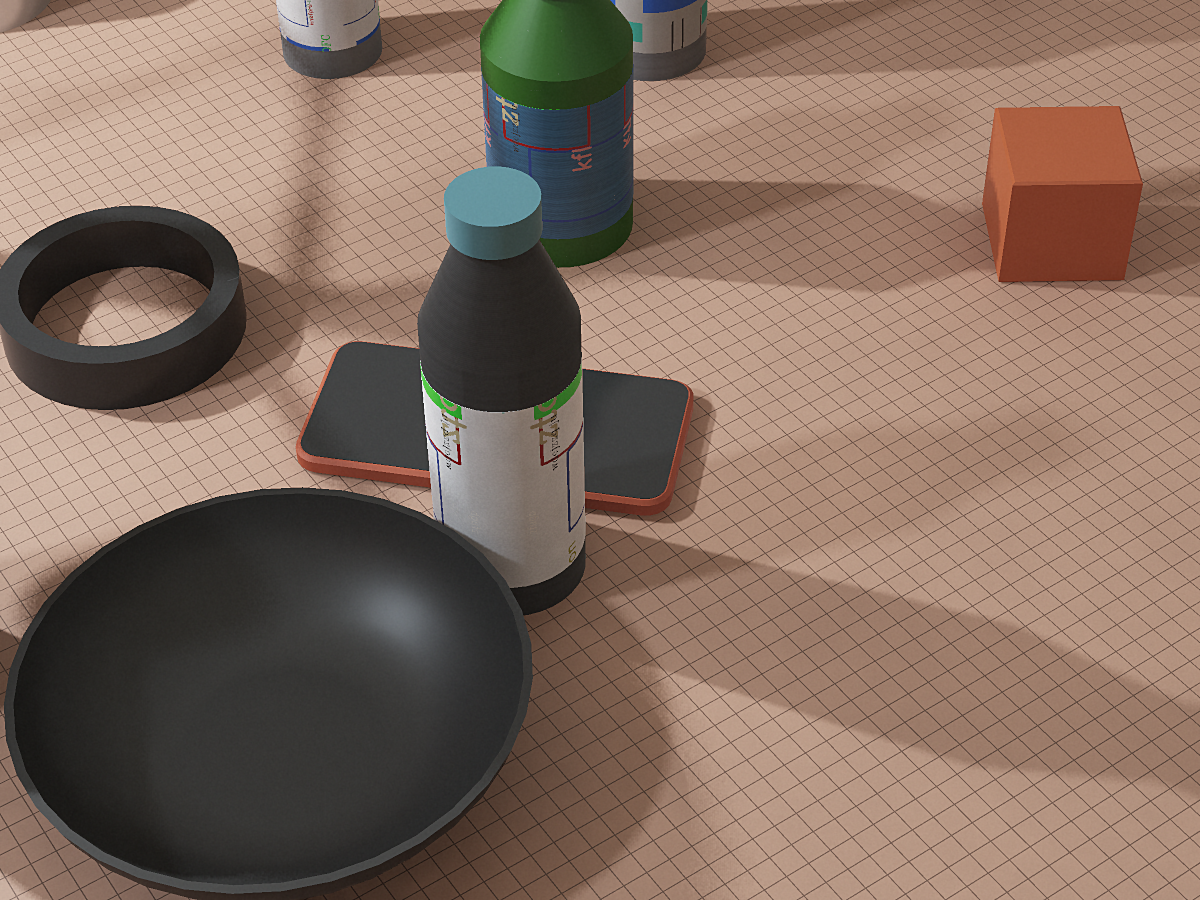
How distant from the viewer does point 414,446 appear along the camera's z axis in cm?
84.8

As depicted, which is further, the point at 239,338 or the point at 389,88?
the point at 389,88

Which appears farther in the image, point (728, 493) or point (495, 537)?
point (728, 493)

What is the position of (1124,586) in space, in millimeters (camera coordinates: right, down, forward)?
(185, 48, 805)

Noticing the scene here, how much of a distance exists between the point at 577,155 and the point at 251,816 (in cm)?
30.2

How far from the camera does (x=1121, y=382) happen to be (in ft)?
2.890

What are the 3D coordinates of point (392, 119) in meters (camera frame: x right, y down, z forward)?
(-0.092, -0.146, 1.008)

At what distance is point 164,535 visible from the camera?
0.777 meters

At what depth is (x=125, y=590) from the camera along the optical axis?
2.533 feet

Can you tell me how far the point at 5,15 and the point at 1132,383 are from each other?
0.540 m

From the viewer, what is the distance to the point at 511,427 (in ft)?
2.409

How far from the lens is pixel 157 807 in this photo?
735 mm

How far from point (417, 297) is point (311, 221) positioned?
6.8 cm

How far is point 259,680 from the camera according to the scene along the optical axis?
0.773 metres

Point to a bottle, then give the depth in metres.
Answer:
[505,389], 0.723 metres

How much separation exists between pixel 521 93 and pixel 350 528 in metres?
0.195

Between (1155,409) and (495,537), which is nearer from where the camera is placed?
(495,537)

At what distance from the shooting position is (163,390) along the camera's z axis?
87.5 centimetres
